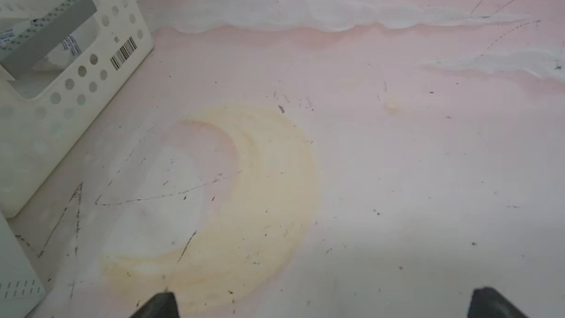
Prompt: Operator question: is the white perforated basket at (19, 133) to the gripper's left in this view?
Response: Yep.

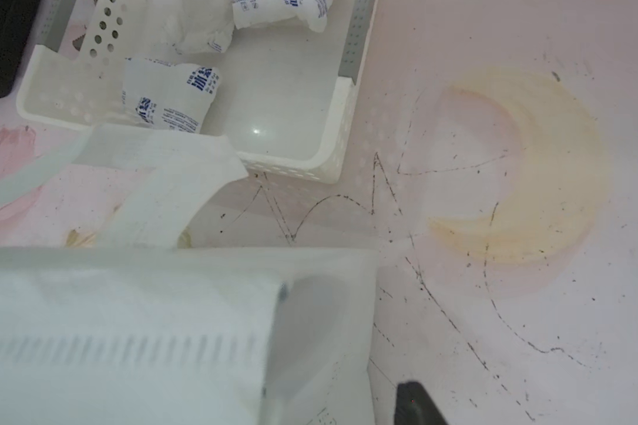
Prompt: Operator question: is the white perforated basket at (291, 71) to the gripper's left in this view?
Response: Yep.

